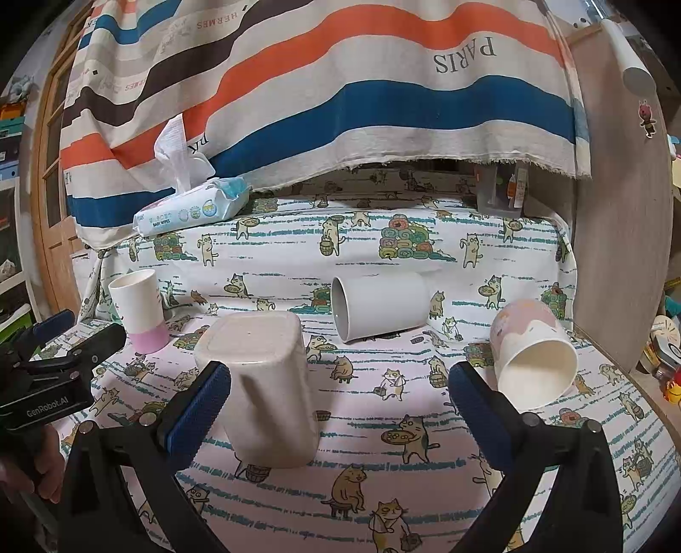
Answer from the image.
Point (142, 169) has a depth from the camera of 38.6 centimetres.
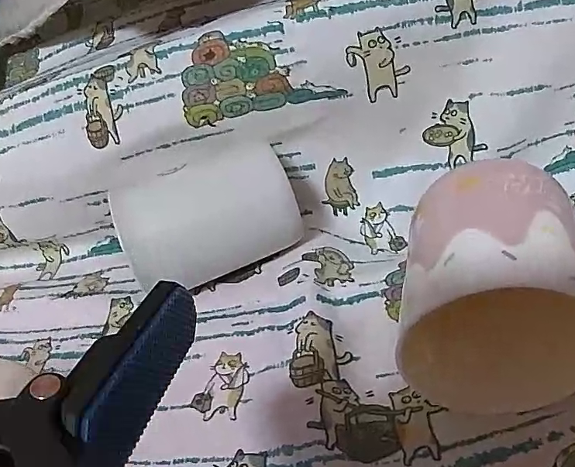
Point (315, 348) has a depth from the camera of 24.5 centimetres.
